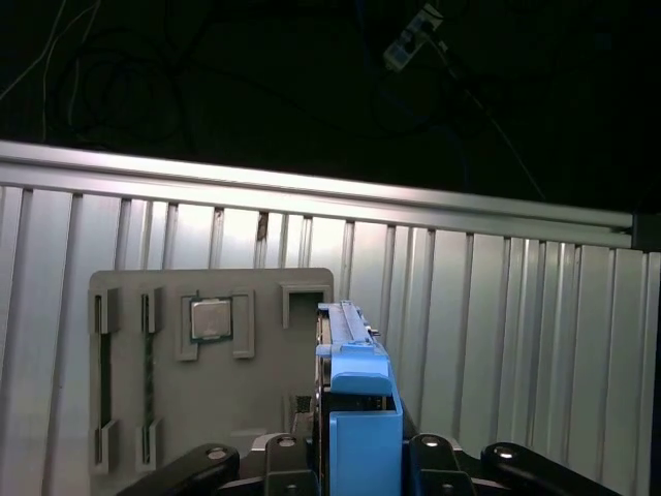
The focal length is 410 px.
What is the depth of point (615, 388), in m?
0.41
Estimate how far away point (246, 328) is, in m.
0.35
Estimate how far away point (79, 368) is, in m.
0.34
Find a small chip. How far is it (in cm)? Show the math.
Pixel: (210, 312)
Edge pixels: (211, 299), (211, 340)
Span in pixels = 340 - 299 = 41 px
Physical span ≈ 3.5 cm
Depth = focal length × physical span / span in pixels = 410 × 3.5 / 41 = 35.0 cm
